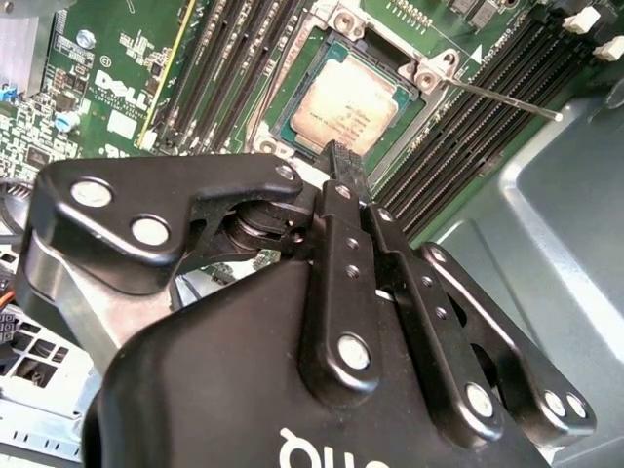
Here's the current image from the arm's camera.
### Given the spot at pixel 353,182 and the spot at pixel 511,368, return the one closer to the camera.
The spot at pixel 511,368.

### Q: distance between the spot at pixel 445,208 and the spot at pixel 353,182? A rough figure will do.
102mm.

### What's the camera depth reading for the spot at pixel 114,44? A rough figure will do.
182mm.

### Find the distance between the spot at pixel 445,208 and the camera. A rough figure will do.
228mm.

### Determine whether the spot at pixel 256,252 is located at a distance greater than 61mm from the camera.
Yep.

